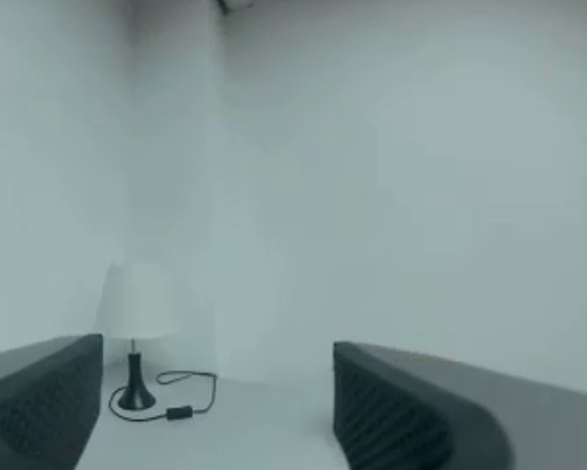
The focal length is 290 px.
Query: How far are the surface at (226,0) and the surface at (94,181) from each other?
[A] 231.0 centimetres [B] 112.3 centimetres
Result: [B] 112.3 centimetres
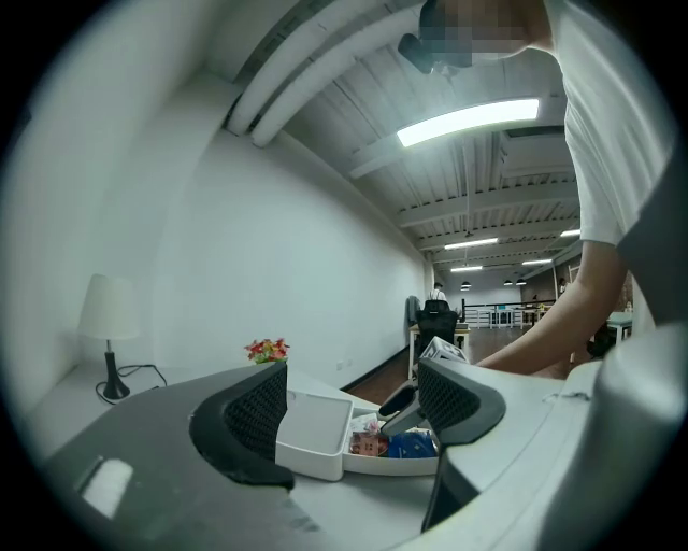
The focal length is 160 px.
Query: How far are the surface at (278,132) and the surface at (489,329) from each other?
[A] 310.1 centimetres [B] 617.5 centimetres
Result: [B] 617.5 centimetres
